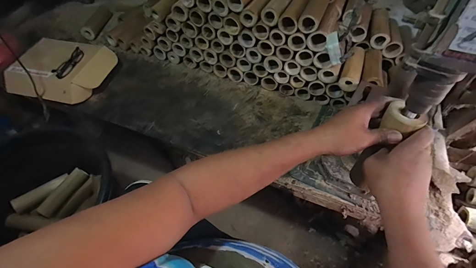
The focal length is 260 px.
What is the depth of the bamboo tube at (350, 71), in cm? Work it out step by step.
Edge pixels: (360, 47), (345, 91)
Actual size ~ 14.0 cm
Apparent size = sqrt((360 - 345)**2 + (91 - 47)**2) = 46 px
Depth = focal length * actual size / apparent size = 260 * 14.0 / 46 = 79.1 cm
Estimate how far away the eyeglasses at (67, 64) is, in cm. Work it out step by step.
Edge pixels: (55, 76), (82, 50)
Actual size ~ 12.5 cm
Apparent size = sqrt((82 - 55)**2 + (76 - 50)**2) = 37 px
Depth = focal length * actual size / apparent size = 260 * 12.5 / 37 = 87.8 cm
